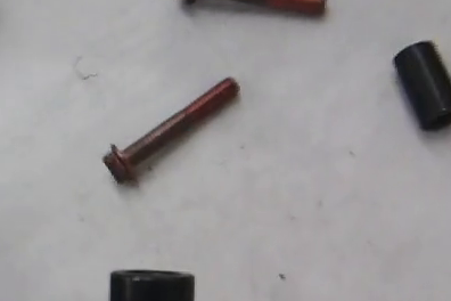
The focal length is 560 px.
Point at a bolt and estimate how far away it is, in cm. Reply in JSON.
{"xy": [121, 162], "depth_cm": 26.4}
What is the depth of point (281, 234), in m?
0.25
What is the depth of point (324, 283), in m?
0.24
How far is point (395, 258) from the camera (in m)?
0.23
